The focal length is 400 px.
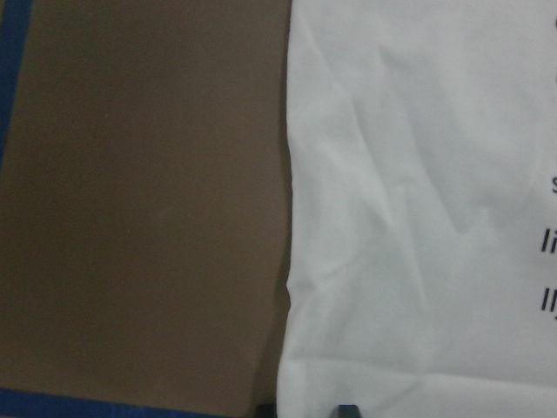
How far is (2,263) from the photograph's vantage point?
0.151 m

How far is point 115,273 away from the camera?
0.497ft

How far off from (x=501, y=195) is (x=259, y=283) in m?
0.102

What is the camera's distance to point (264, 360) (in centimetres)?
15.5

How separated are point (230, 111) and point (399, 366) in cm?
11.9

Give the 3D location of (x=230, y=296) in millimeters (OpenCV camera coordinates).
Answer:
(-19, 32, 155)

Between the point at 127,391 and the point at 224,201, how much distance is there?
8.0 centimetres

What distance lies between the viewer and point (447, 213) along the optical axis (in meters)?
0.161

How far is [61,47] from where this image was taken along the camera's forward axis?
0.153m

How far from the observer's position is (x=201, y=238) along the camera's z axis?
0.508 ft

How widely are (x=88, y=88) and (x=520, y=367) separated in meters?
0.202

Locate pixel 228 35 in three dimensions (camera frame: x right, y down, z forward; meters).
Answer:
(-0.020, -0.069, 0.158)

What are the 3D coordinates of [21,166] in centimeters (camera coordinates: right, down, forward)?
(-9.7, -1.7, 15.2)

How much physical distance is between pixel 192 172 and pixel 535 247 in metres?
0.140

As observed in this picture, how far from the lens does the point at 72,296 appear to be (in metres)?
0.150

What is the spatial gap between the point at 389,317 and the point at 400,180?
0.176ft

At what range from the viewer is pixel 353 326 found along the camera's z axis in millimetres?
156

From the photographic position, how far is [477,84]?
0.163m
